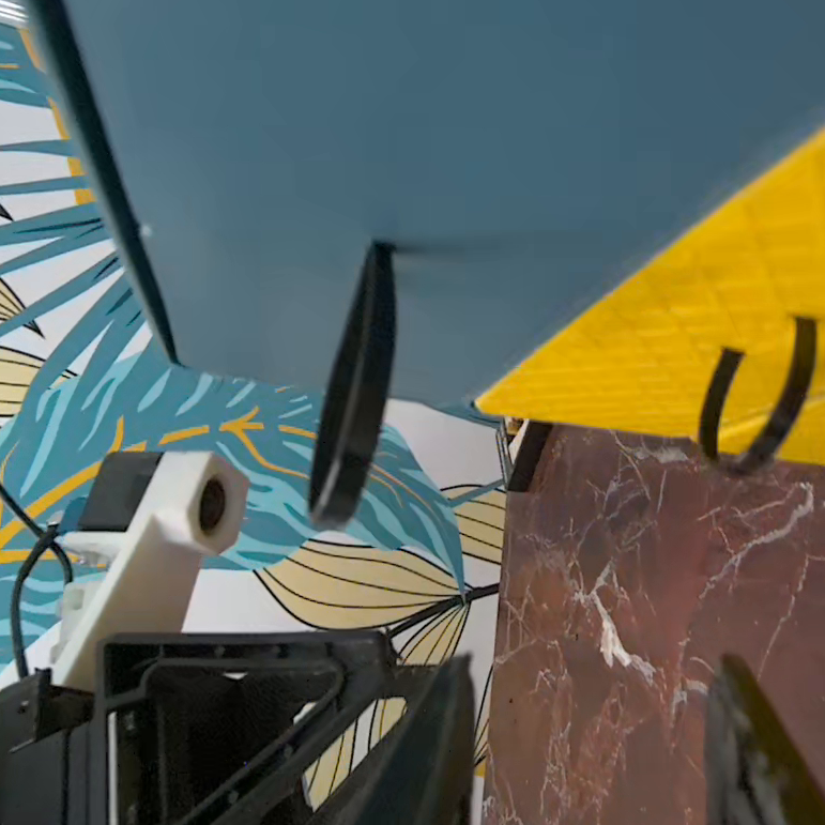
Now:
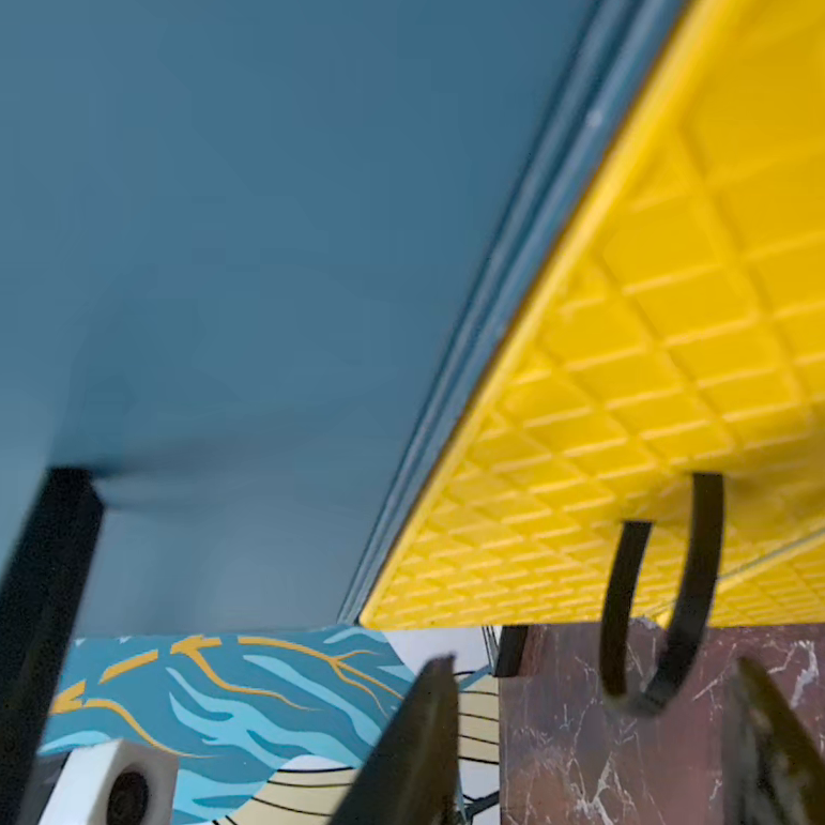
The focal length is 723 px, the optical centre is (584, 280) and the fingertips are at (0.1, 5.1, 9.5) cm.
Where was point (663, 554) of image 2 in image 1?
[747, 377]
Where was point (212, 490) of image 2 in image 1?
[474, 276]
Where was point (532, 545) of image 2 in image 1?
[646, 357]
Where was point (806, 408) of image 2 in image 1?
out of view
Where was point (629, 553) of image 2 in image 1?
[724, 371]
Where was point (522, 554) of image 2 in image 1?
[634, 364]
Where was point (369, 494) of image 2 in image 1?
[568, 294]
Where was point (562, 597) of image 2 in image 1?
[641, 406]
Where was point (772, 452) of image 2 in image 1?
out of view
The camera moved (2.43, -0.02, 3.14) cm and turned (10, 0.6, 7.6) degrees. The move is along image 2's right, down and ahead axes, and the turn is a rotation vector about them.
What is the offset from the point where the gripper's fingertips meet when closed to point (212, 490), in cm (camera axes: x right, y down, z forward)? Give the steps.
Match in image 1: (474, 276)
Lens distortion: small
Without the rotation = (474, 276) rotated by (-10, -0.6, -7.6) degrees = (473, 419)
Shift in x = 473 - 212 = 261 px
Pixels from centre = 473 - 584 = -111 px
Depth = (focal length · move right - pixels from centre · move ahead) / shift = (723 · 2.43 - (-111) · 3.14) / 261 = (1756.89 - (-348.54)) / 261 = 2105.43 / 261 = 8.1 cm
Right of the camera ≈ -4.2 cm
Down from the camera ≈ 2.2 cm
From the fingertips = (right, down, depth) - fingertips = (-4.2, 2.2, 8.1) - (0.1, 5.1, 9.5) = (-4.3, -2.9, -1.4) cm
Would closing now pinch that exact spot? no
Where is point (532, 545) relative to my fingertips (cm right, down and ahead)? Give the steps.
Match in image 1: (646, 357)
Lens distortion: small
Without the rotation = (646, 357) rotated by (-10, -0.6, -7.6) degrees = (659, 479)
Shift in x = 659 - 532 = 127 px
Pixels from centre = 659 - 584 = 75 px
Depth = (focal length · move right - pixels from centre · move ahead) / shift = (723 · 2.43 - 75 · 3.14) / 127 = (1756.89 - 235.5) / 127 = 1521.39 / 127 = 12.0 cm
Right of the camera ≈ -0.9 cm
Down from the camera ≈ 4.1 cm
From the fingertips = (right, down, depth) - fingertips = (-0.9, 4.1, 12.0) - (0.1, 5.1, 9.5) = (-1.0, -1.0, 2.5) cm
Would closing now pinch that exact spot? no
